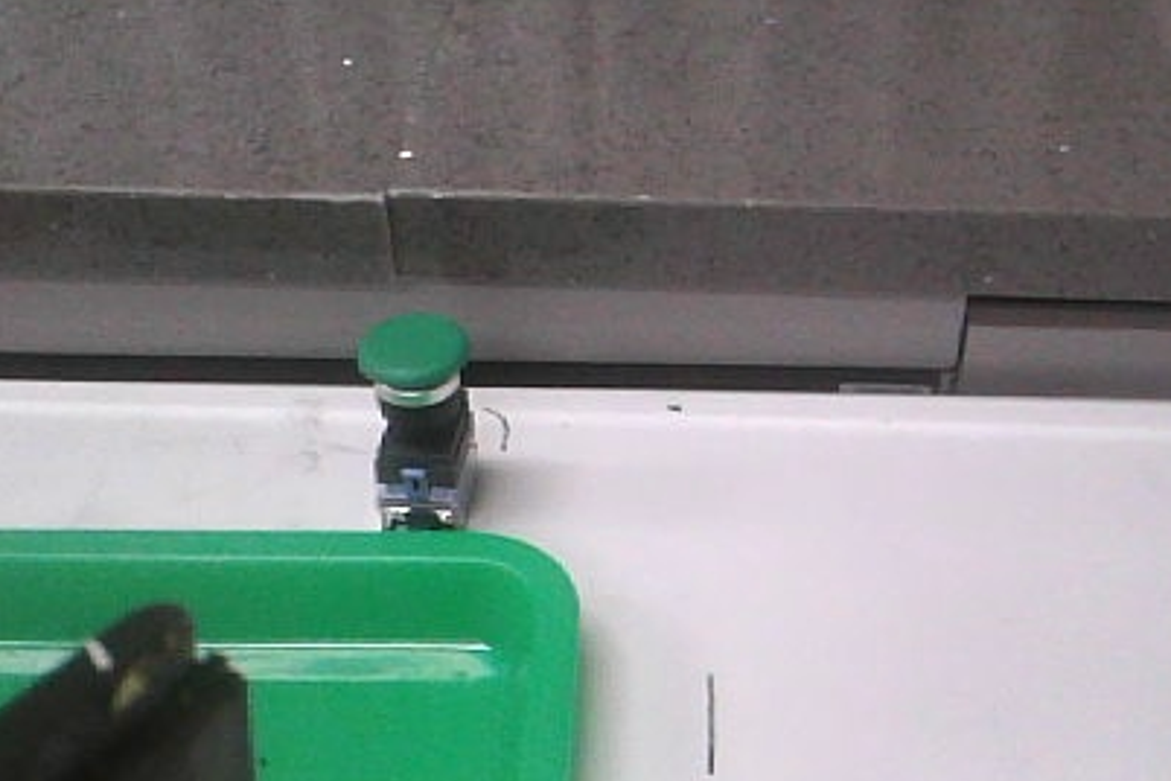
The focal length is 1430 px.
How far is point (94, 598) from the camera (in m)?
0.47
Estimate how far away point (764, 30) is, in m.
0.66
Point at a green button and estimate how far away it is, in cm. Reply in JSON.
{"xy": [415, 351], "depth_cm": 48.5}
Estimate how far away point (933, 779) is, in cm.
43.8
